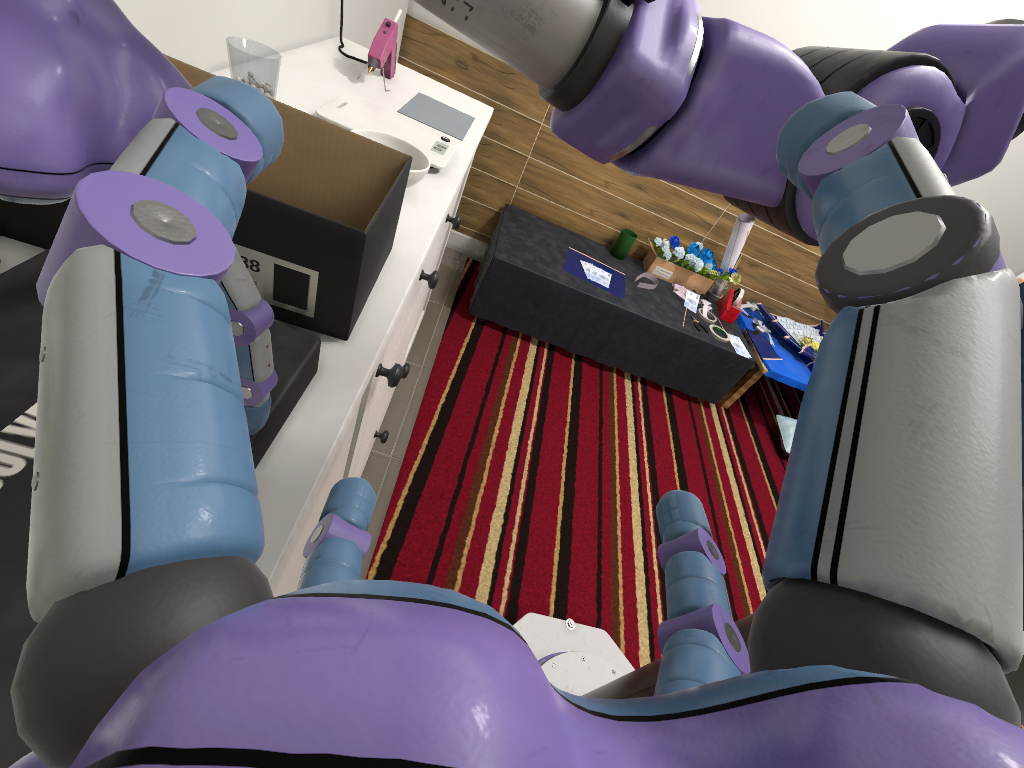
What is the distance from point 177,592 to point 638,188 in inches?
87.28

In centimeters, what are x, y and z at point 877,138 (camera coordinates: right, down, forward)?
(7.3, -4.9, 9.0)

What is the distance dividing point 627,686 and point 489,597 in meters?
0.471

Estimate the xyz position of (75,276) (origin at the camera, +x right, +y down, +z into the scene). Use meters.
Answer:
(-0.059, -0.014, 0.061)

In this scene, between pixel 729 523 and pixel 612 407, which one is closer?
pixel 729 523

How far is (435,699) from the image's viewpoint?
0.027 metres

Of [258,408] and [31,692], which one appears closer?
[31,692]

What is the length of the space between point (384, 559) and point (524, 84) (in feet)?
5.797

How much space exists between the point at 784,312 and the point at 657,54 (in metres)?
2.546

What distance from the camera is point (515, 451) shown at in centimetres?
148.5

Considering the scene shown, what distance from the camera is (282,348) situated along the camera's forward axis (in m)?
0.349

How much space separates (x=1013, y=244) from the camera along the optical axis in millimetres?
2045

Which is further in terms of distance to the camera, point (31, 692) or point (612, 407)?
point (612, 407)

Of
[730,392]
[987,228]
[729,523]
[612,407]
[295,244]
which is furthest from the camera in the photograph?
[730,392]

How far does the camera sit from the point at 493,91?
1.787 metres

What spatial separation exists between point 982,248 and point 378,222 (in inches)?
15.63

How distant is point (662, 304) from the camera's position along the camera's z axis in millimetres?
1950

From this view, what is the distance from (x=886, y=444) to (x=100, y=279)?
4.04 inches

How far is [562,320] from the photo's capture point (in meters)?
1.840

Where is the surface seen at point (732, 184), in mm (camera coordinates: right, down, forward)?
(124, -113, 255)

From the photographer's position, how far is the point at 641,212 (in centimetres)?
206.1

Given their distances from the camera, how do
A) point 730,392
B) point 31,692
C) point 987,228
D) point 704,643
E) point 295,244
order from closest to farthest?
point 31,692
point 987,228
point 704,643
point 295,244
point 730,392

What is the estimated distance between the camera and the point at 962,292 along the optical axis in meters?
0.061
